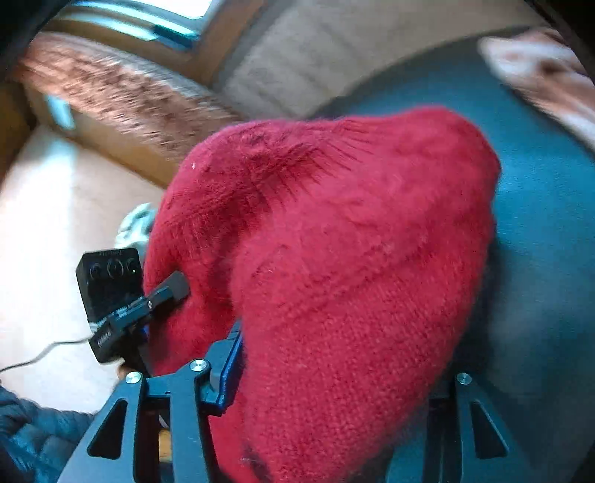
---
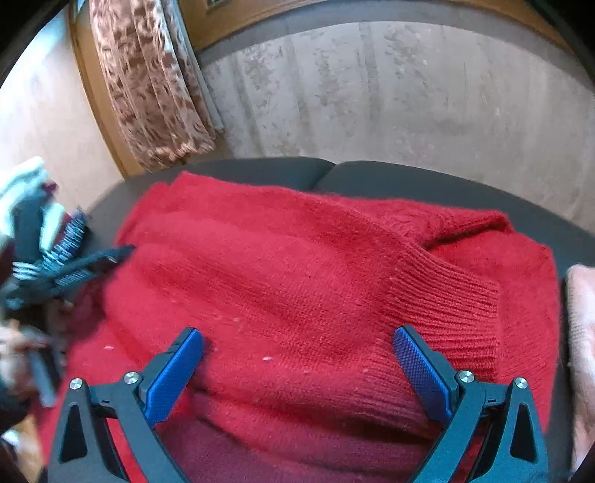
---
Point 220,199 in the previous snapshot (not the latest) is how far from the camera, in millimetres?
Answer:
130
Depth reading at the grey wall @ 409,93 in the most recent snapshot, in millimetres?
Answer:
331
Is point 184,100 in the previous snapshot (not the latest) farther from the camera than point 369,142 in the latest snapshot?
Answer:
yes
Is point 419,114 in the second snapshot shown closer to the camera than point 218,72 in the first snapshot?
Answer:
yes
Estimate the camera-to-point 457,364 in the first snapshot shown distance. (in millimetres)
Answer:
117
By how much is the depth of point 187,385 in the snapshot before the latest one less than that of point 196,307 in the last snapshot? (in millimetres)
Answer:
72
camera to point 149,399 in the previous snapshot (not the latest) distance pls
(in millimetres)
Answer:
60
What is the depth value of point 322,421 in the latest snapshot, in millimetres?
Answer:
87
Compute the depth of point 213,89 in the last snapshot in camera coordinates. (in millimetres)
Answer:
466
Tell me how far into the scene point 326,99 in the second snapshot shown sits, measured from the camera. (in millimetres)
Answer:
412
